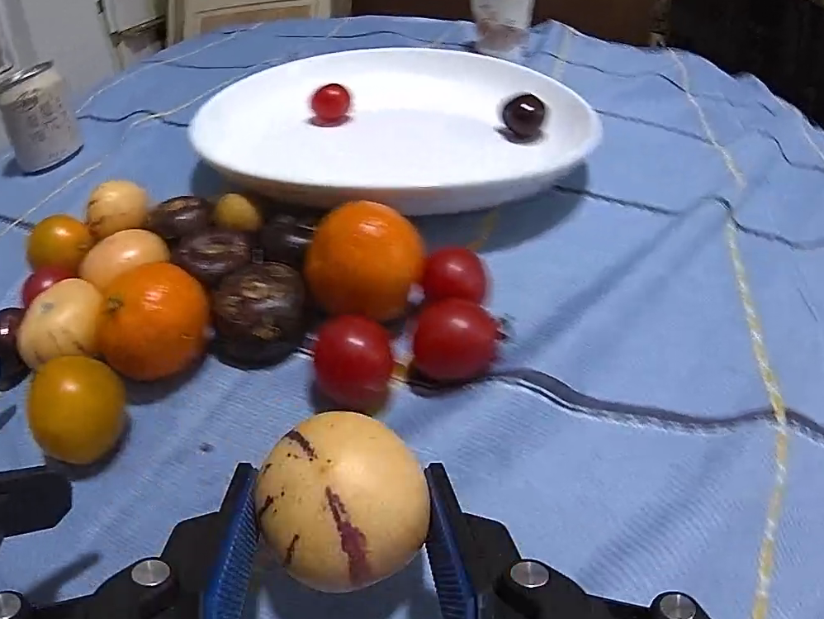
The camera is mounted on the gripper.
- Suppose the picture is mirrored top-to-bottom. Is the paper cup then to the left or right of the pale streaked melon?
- Right
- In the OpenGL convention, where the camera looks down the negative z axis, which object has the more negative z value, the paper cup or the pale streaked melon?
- The paper cup
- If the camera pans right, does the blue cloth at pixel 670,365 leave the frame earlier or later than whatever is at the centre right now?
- Later
